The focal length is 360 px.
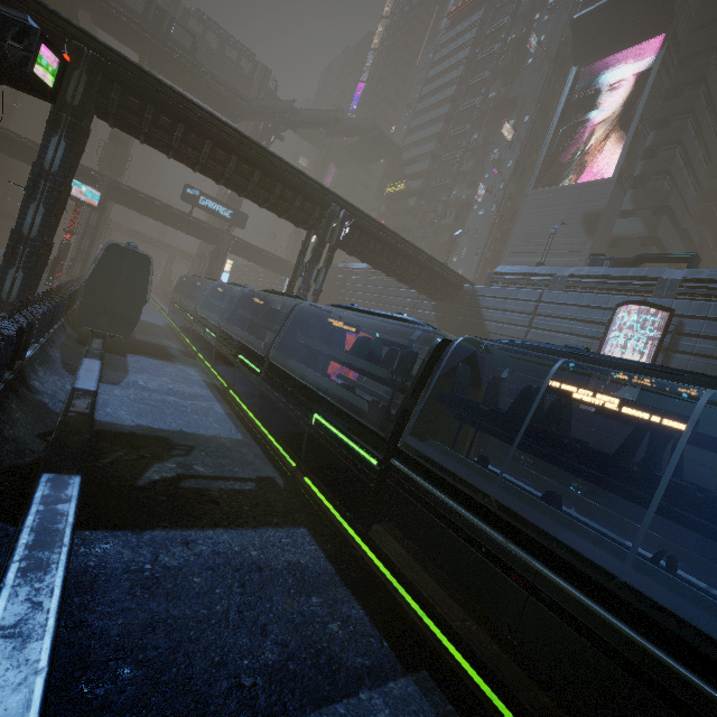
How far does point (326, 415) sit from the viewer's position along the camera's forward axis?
33.8ft

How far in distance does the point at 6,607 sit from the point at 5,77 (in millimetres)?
14248

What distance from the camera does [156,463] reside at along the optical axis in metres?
10.1

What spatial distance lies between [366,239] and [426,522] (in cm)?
2108

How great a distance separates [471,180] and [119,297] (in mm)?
48337

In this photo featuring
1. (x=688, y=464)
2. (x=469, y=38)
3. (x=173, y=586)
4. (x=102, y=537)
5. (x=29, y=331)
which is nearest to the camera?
(x=173, y=586)

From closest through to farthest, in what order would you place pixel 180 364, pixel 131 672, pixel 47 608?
pixel 47 608
pixel 131 672
pixel 180 364

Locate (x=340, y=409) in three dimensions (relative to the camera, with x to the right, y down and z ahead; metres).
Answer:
(-0.50, 1.39, 9.77)

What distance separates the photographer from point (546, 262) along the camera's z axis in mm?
37344

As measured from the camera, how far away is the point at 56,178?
51.8 feet

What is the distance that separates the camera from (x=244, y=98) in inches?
1909

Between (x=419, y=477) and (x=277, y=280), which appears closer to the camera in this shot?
(x=419, y=477)

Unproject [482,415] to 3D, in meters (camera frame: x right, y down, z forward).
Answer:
(2.30, 1.05, 6.66)

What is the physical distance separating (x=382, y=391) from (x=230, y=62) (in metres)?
65.3

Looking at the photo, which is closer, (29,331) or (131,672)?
(131,672)

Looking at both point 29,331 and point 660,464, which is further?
point 29,331

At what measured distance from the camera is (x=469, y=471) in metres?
6.55

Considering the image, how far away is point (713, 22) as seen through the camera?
112 ft

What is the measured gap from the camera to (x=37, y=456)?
329 inches

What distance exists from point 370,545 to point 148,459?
6597 mm

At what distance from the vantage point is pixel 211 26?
60812 mm

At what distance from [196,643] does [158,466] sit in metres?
5.70

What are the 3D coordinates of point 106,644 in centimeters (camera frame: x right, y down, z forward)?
(-346, 394, 493)
